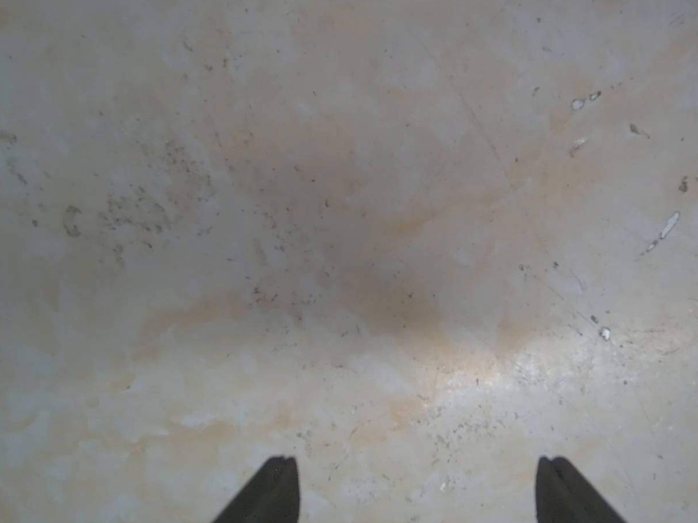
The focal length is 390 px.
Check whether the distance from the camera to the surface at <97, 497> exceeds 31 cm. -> no
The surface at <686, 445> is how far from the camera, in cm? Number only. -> 13.4
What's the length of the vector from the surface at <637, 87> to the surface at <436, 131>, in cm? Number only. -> 6.8
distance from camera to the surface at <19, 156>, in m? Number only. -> 0.174
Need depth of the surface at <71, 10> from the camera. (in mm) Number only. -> 155
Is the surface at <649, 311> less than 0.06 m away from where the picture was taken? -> no
